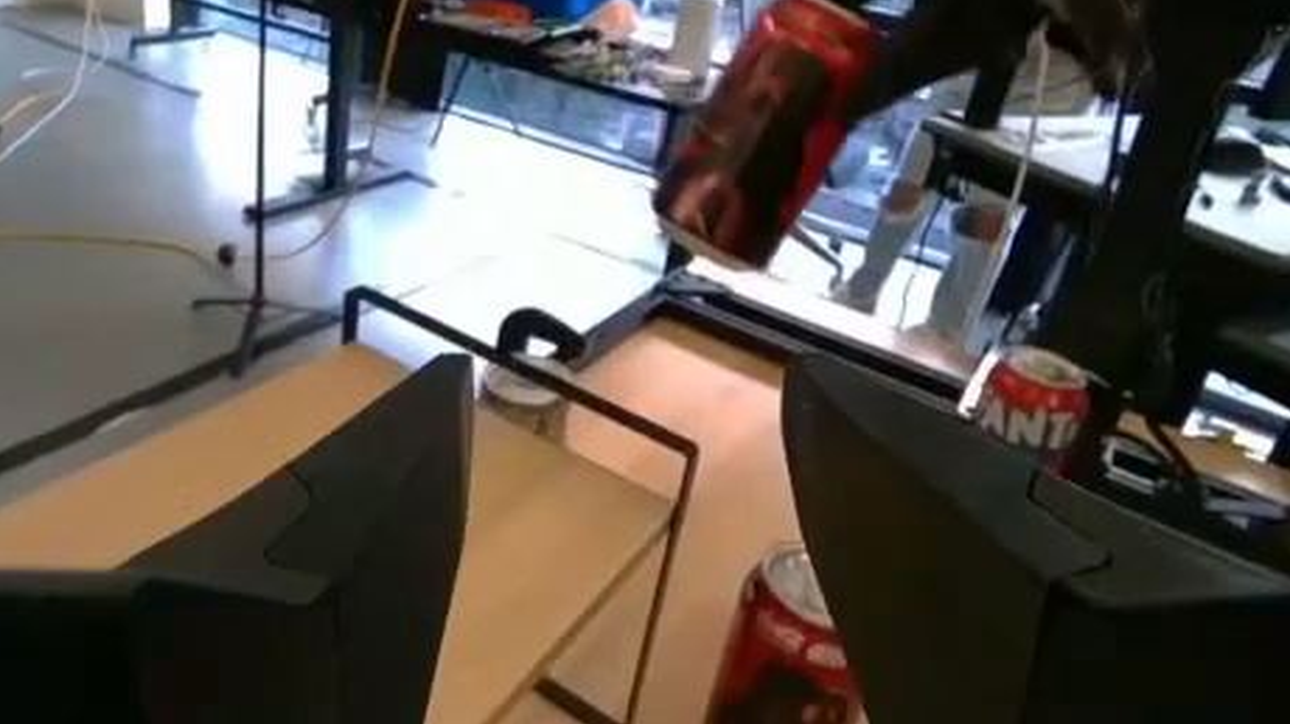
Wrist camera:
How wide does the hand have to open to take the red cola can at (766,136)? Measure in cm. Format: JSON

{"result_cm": 6}

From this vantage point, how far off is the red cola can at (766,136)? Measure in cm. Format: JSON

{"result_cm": 40}

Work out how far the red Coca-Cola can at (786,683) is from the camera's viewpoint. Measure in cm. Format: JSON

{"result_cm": 39}

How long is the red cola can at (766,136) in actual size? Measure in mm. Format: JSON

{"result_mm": 121}

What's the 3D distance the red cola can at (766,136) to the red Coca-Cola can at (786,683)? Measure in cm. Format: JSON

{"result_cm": 24}

